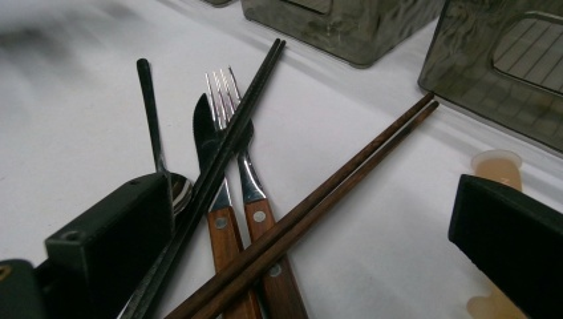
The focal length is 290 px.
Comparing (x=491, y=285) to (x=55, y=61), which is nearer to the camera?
(x=491, y=285)

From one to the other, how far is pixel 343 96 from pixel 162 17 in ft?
0.756

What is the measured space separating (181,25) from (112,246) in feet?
0.947

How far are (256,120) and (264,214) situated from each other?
0.255 feet

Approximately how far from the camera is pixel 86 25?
317mm

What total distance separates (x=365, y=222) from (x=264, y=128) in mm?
87

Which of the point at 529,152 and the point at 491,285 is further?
the point at 529,152

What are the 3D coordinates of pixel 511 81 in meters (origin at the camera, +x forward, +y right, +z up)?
(0.151, 0.121, 0.041)

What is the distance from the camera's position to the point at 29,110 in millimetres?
227

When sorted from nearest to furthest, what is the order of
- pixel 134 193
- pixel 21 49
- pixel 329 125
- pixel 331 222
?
pixel 134 193, pixel 331 222, pixel 329 125, pixel 21 49

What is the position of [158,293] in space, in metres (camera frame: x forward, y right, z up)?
(0.125, -0.053, -0.058)

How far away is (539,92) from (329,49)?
5.33 inches

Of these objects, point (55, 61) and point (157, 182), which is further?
point (55, 61)

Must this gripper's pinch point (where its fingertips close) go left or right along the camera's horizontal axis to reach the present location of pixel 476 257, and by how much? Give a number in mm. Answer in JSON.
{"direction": "right", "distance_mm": 45}

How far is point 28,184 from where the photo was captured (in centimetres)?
17.8

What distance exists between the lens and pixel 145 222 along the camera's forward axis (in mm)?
71

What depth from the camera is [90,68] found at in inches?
10.18

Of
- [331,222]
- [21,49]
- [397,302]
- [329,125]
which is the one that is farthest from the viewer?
[21,49]

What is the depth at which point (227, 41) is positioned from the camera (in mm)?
264

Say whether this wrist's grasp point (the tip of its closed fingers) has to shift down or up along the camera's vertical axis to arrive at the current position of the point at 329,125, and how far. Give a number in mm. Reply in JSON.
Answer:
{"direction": "up", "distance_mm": 28}

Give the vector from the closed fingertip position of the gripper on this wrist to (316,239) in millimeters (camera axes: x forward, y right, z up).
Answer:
(26, 8, -32)

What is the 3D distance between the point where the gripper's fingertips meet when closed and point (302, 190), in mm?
45

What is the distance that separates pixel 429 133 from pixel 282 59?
0.421 feet

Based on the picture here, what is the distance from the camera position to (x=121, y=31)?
11.80 inches

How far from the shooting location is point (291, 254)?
13.5 centimetres

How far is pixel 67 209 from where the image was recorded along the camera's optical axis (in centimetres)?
16.3

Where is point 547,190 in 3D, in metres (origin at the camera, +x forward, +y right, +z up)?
(0.145, 0.135, -0.016)
